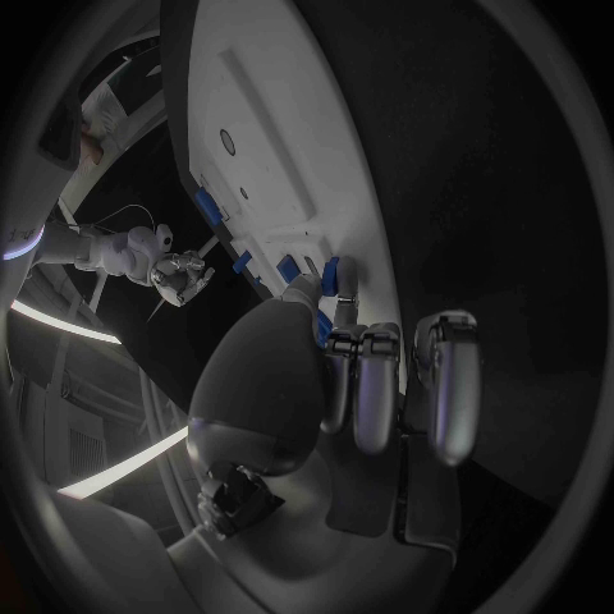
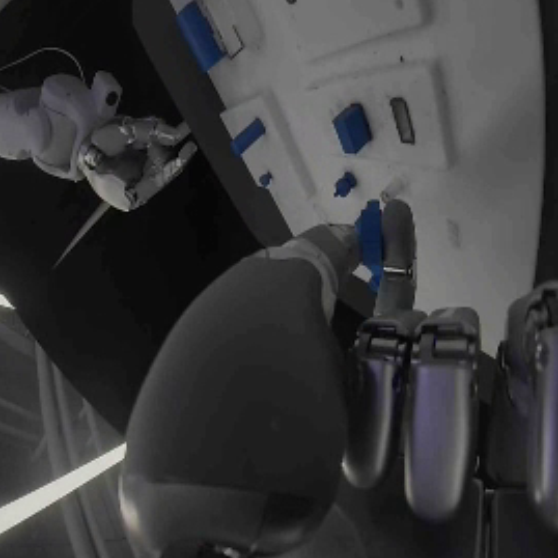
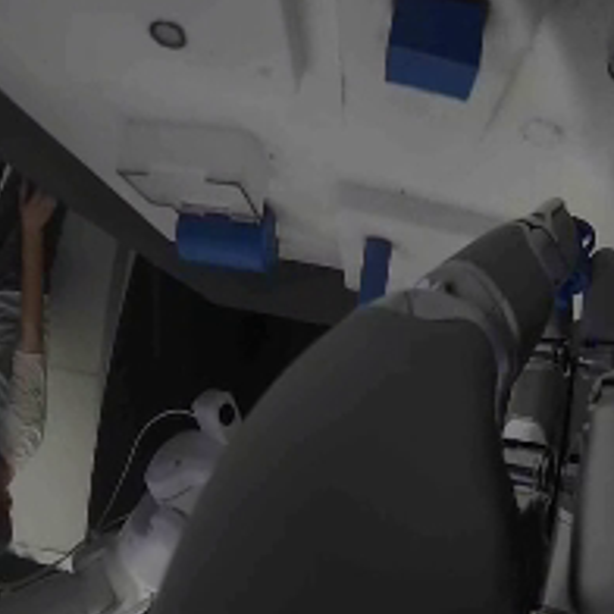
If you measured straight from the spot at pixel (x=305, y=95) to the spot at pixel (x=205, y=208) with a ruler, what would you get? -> Roughly 4.3 inches
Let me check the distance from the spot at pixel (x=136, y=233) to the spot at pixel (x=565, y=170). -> Roughly 15.2 inches
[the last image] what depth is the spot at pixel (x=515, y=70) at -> Roughly 4.1 inches
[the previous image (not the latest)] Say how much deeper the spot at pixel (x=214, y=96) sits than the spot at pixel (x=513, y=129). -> Roughly 12.5 inches
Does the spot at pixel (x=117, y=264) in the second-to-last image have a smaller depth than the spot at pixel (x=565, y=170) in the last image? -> No
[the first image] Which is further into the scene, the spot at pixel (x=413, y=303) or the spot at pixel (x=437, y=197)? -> The spot at pixel (x=413, y=303)
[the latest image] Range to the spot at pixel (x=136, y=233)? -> Roughly 16.6 inches
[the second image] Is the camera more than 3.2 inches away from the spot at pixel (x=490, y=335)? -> Yes
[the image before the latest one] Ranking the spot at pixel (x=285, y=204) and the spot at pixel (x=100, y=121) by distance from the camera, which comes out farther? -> The spot at pixel (x=285, y=204)
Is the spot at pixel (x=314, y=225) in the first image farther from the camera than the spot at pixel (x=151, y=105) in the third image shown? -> No
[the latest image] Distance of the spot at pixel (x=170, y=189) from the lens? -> Roughly 8.8 inches
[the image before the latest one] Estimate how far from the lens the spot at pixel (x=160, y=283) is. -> Roughly 49.2 inches
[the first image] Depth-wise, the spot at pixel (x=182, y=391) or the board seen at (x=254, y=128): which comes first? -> The board seen at (x=254, y=128)
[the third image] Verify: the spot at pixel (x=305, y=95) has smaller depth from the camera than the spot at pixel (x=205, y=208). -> Yes
